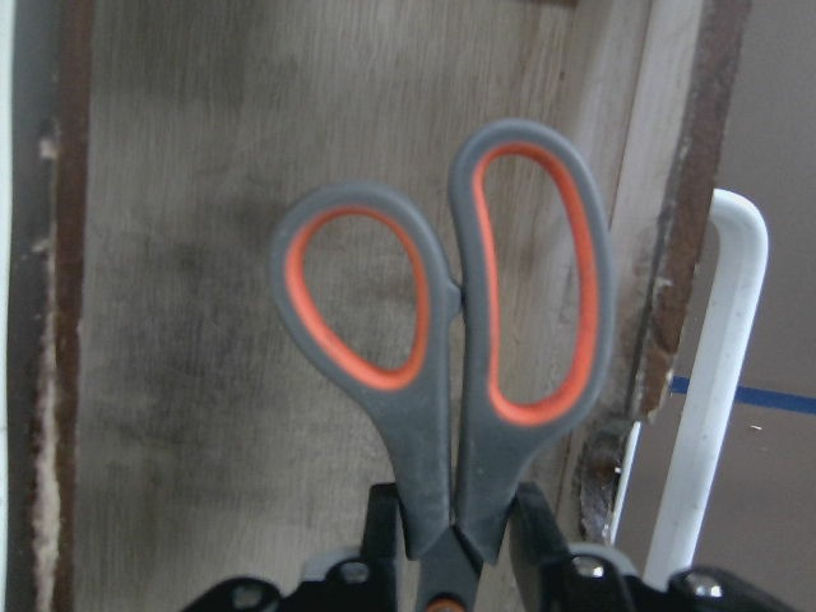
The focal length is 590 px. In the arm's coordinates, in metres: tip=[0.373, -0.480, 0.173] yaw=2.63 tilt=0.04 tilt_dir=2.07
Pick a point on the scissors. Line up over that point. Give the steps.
Scissors: at (454, 523)
Spot straight below the gripper: (454, 521)
Offset right in the image ≈ -0.001 m
Offset up in the image ≈ 0.006 m
Image right, in the arm's axes = (cos(yaw), sin(yaw)) = (cos(2.63), sin(2.63)) = (-0.872, 0.490)
Image up, in the arm's axes = (-sin(yaw), cos(yaw)) = (-0.490, -0.872)
Move = offset right × image right + offset up × image up = -0.001 × (-0.872, 0.490) + 0.006 × (-0.490, -0.872) = (-0.002, -0.006) m
Target = tip + move = (0.373, -0.480) + (-0.002, -0.006) = (0.371, -0.486) m
Distance to move = √((-0.002)² + (-0.006)²) = 0.006 m
Lined up before the move (within 0.02 m)? 0.006 < 0.02, so yes
